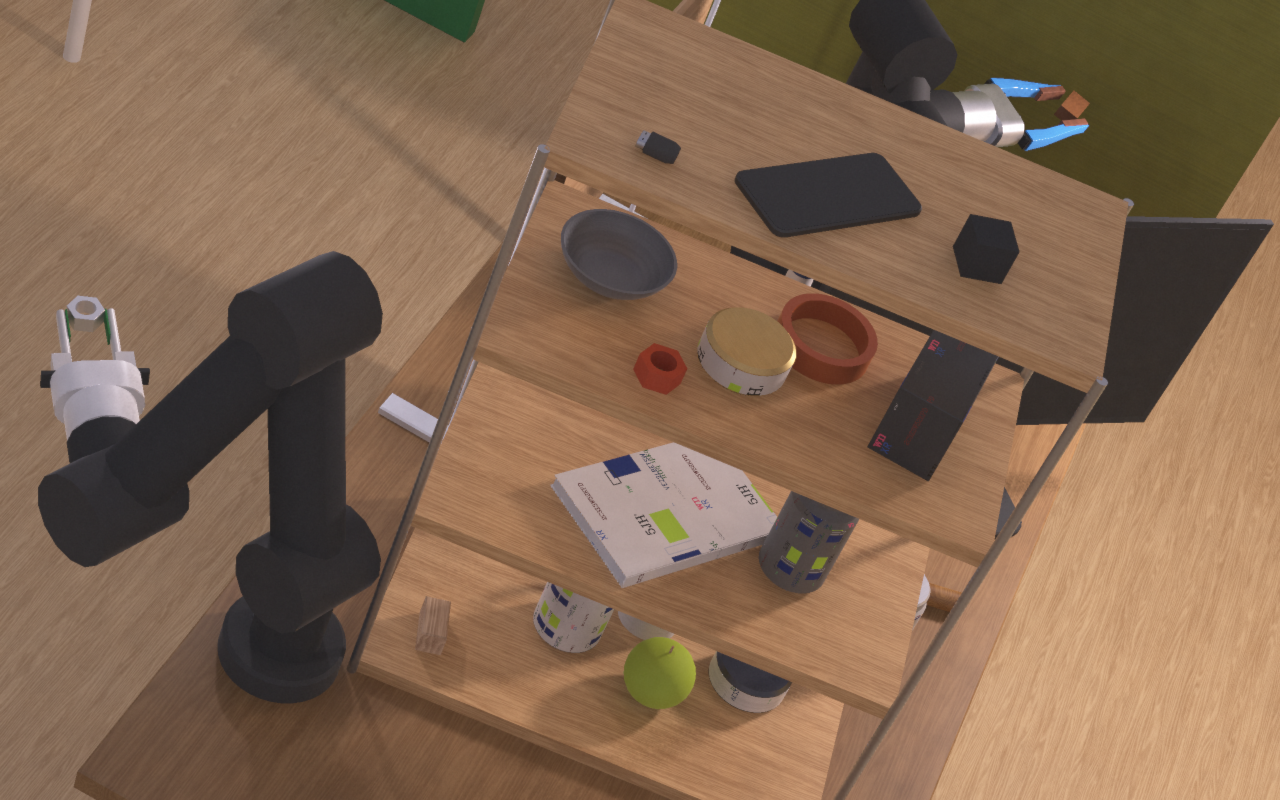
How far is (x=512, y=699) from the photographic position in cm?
243.1

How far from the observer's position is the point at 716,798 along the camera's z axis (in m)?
2.424

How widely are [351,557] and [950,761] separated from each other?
138.3 cm

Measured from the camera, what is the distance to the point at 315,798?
7.538 ft

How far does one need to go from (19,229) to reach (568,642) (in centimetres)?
147.0

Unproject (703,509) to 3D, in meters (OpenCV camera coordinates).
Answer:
(0.062, 0.106, 2.354)

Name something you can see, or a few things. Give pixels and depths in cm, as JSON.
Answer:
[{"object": "can", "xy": [746, 351], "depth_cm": 215.4}, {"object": "jar", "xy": [804, 544], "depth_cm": 228.3}]

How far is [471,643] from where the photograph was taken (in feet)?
8.088

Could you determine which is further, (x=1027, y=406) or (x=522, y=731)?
(x=1027, y=406)

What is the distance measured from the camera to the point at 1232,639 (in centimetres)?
377.6

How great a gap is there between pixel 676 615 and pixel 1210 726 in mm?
1613

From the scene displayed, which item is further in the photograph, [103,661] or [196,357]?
[196,357]

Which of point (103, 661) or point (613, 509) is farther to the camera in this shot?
point (103, 661)

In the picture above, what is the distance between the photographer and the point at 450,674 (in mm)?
2429

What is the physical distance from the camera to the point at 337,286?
7.014 feet

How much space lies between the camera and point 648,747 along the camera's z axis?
2.443m

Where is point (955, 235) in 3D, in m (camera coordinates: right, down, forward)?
(0.266, -0.139, 2.044)

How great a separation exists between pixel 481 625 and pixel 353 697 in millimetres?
164
